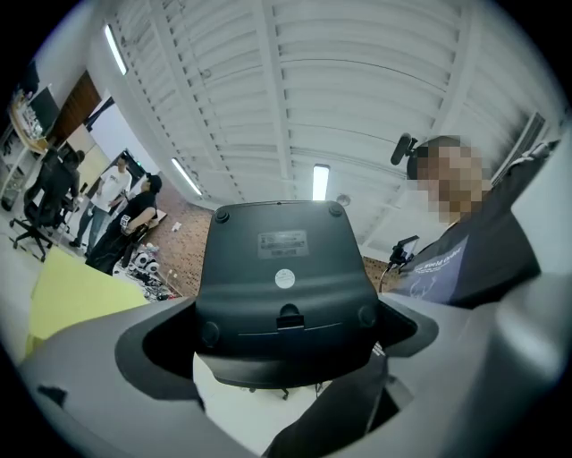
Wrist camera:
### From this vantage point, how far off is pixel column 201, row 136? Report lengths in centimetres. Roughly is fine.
Its depth is about 178 centimetres.

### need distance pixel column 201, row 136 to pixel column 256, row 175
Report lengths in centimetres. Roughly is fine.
I'd say 121 centimetres.

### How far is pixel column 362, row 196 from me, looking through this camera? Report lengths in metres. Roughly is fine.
Roughly 1.93 metres from the viewpoint.

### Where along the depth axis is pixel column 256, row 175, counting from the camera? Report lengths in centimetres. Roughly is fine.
Around 237 centimetres.

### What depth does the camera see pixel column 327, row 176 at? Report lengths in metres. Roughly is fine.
1.43 metres from the camera.

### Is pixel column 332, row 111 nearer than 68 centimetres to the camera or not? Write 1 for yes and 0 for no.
0

